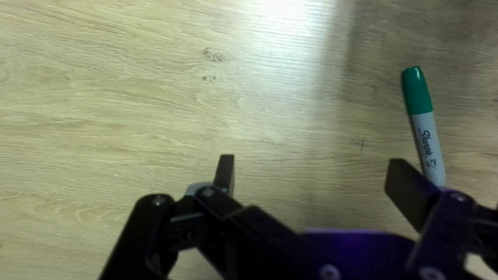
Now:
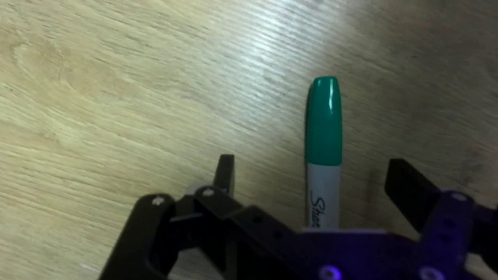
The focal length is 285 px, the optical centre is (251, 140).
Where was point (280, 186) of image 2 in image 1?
[397, 132]
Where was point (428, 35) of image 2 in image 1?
[461, 25]
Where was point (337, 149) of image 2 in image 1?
[428, 103]
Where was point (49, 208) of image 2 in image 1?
[276, 178]
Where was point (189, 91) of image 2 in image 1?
[334, 96]
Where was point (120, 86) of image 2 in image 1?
[297, 104]
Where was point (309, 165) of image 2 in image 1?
[413, 115]
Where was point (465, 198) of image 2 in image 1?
on the gripper
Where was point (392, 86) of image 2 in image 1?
[447, 59]
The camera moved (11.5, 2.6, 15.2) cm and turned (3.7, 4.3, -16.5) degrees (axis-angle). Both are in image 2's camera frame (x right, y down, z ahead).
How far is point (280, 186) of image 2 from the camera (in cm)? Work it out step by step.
Same point in image 1: (397, 132)
Lens distortion: small
Without the rotation = (397, 132) rotated by (-3.7, -4.3, 16.5) degrees = (366, 188)
Disparity in x = 366 − 280 = 86 px
Pixels from centre = 366 − 251 = 115 px
Depth = (focal length × move right − pixels from centre × move ahead) ÷ disparity = (285 × 11.5 − 115 × 15.2) ÷ 86 = (3277.5 − 1748) ÷ 86 = 1529.5 ÷ 86 = 17.8 cm
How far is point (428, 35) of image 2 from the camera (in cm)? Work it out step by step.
Same point in image 1: (461, 25)
Lens distortion: small
Without the rotation = (461, 25) rotated by (-3.7, -4.3, 16.5) degrees = (446, 107)
Disparity in y = 107 − 35 = 72 px
Pixels from centre = 107 − 140 = -33 px
Depth = (focal length × move down − pixels from centre × move ahead) ÷ disparity = (285 × 2.6 − (-33) × 15.2) ÷ 72 = (741 − (-501.6)) ÷ 72 = 1242.6 ÷ 72 = 17.3 cm
